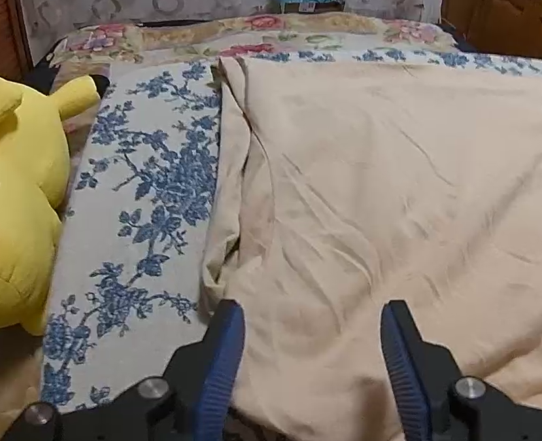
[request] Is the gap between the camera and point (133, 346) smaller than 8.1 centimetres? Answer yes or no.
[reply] No.
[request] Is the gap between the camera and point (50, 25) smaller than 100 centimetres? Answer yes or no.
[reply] No.
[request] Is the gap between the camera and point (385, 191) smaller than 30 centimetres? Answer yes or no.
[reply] Yes.
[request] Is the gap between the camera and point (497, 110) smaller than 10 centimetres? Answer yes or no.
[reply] No.
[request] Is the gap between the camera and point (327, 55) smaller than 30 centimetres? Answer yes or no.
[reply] No.
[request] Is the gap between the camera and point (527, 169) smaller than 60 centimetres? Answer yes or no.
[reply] Yes.
